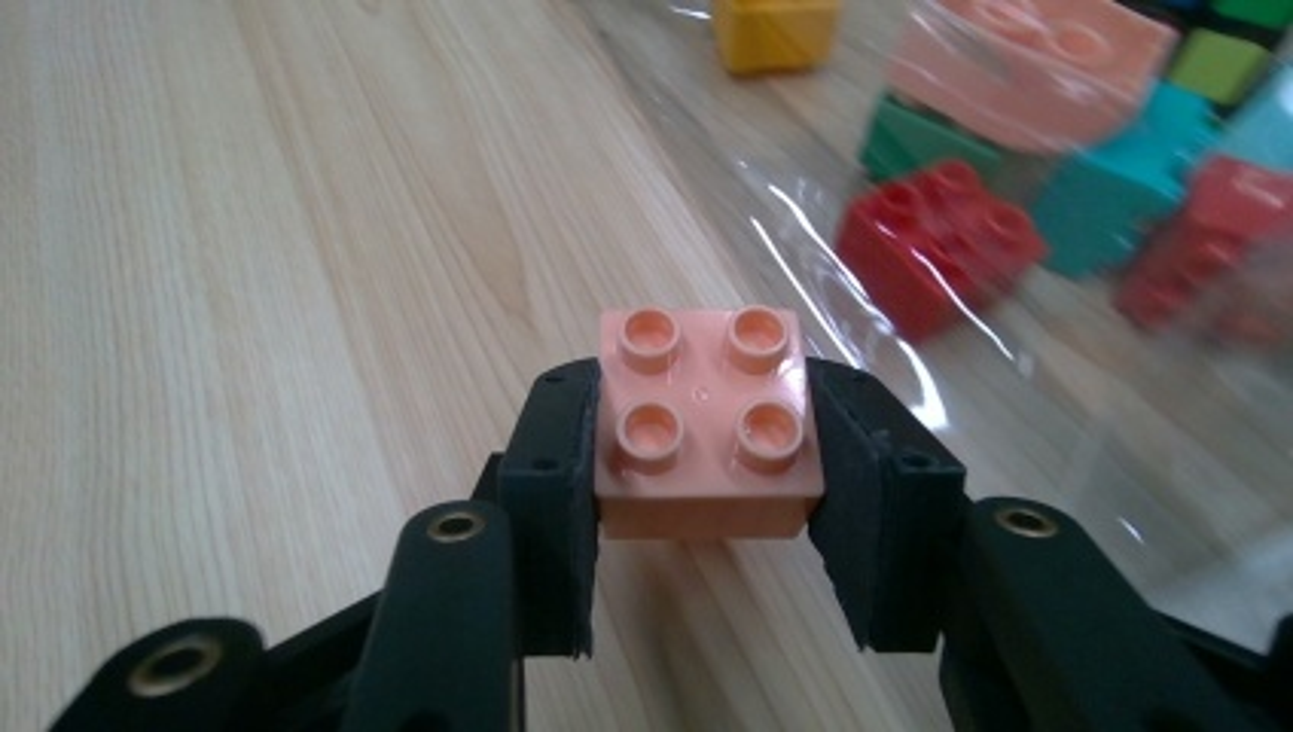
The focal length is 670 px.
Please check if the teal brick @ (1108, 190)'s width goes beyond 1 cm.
Yep.

